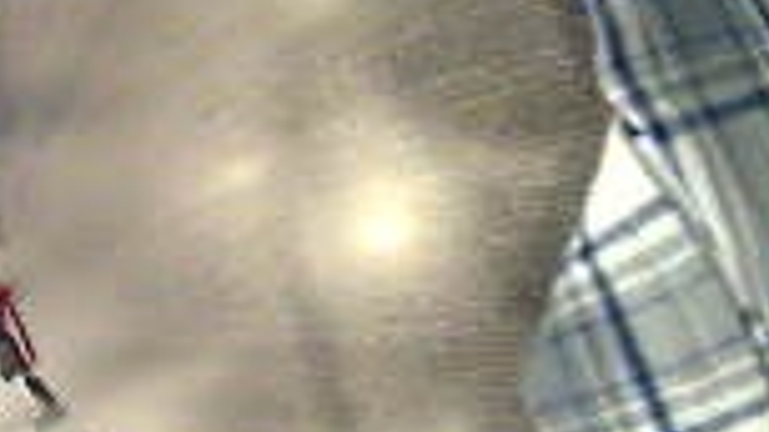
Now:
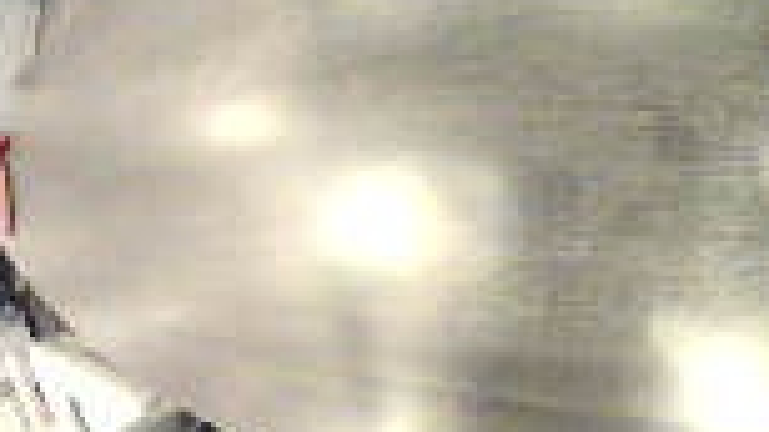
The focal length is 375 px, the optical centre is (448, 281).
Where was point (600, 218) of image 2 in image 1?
[396, 428]
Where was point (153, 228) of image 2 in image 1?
[118, 392]
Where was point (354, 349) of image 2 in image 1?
out of view
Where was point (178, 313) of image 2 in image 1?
out of view
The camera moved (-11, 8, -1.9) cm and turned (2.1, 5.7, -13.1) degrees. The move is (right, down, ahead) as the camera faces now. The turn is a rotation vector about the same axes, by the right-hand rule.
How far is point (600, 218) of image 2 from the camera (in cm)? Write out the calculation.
Same point in image 1: (396, 428)
Lens distortion: small
Corrected for the turn = (396, 428) rotated by (-2.1, -5.7, 13.1) degrees = (321, 427)
Shift in x = 321 − 600 = -279 px
Pixels from centre = 321 − 448 = -127 px
Depth = (focal length × move right − pixels from centre × move ahead) / shift = (375 × (-11) − (-127) × (-1.9)) / (-279) = (-4125 − 241.3) / (-279) = -4366.3 / (-279) = 15.6 cm
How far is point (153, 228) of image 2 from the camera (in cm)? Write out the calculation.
Same point in image 1: (118, 392)
Lens distortion: too large to triangulate
Depth ≈ 25.1 cm
